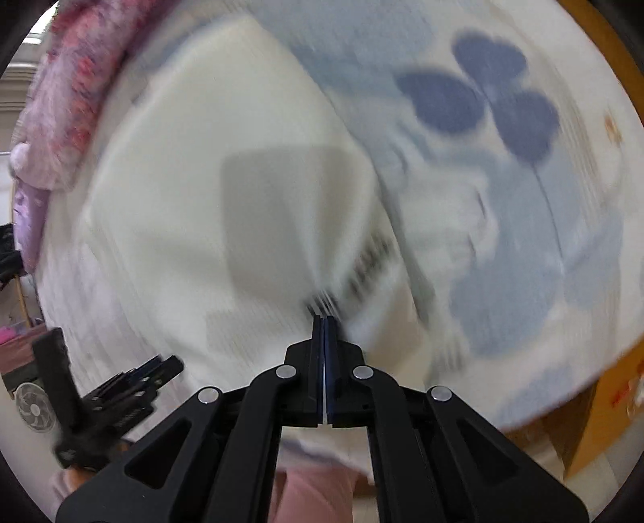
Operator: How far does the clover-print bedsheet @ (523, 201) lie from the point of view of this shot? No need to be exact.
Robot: approximately 6 inches
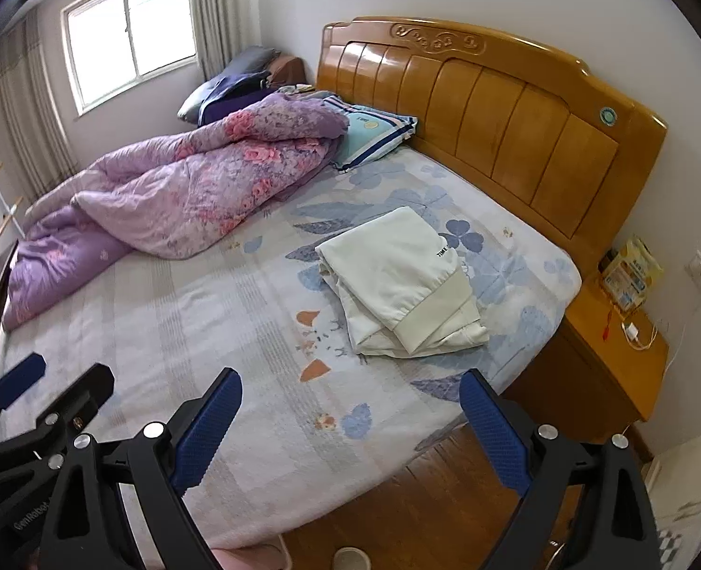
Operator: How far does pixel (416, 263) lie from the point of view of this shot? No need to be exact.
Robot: approximately 24 inches
